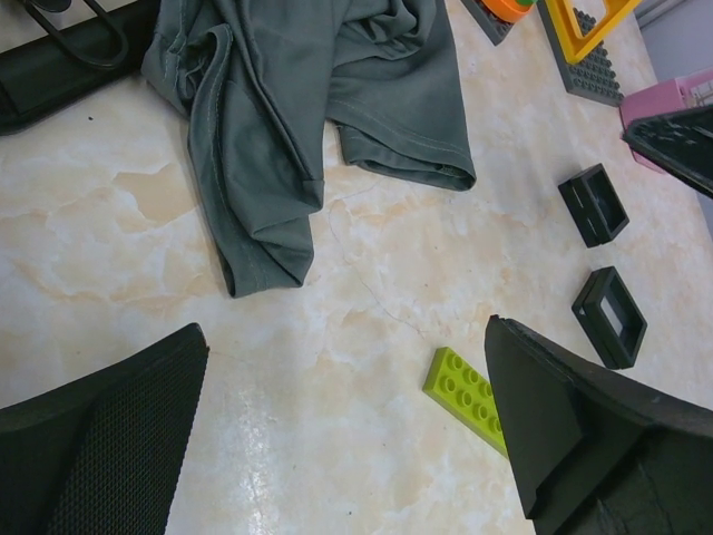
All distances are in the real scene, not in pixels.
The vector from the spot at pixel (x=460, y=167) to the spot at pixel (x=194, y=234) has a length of 20.7 cm.
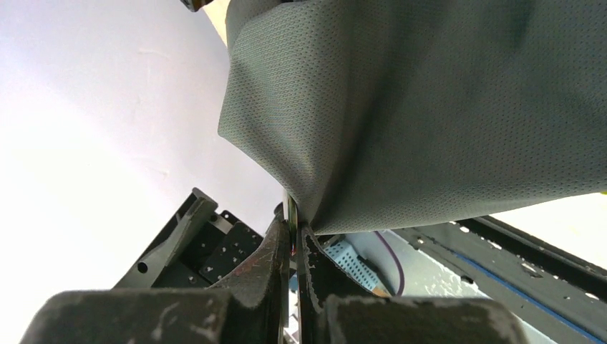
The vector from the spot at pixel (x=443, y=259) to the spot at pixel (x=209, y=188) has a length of 50.1 cm.
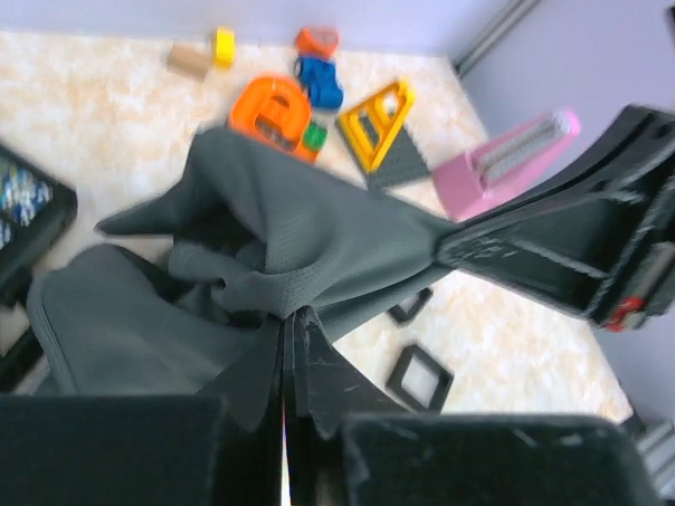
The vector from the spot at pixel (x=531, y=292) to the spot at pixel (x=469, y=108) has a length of 74.2 cm.
